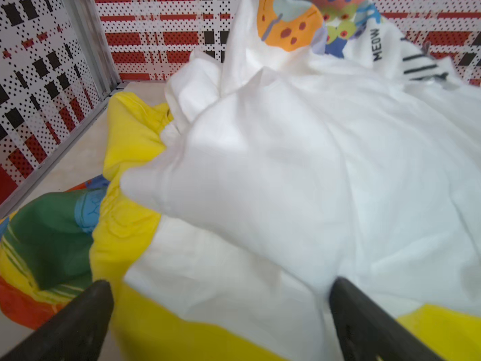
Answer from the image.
From the end effector fingertips to the yellow cloth near (x=158, y=340) it is 3 cm.
